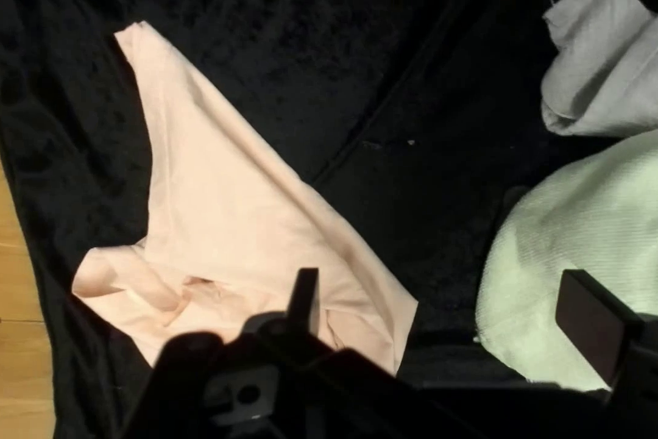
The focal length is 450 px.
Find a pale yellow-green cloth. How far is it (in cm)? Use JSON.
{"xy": [585, 231], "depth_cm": 27.2}
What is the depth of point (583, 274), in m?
0.150
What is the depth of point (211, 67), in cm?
32.2
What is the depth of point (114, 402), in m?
0.386
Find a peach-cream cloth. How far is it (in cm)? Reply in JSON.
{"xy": [226, 195], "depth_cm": 32.0}
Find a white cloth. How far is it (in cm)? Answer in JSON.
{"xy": [646, 73], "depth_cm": 27.8}
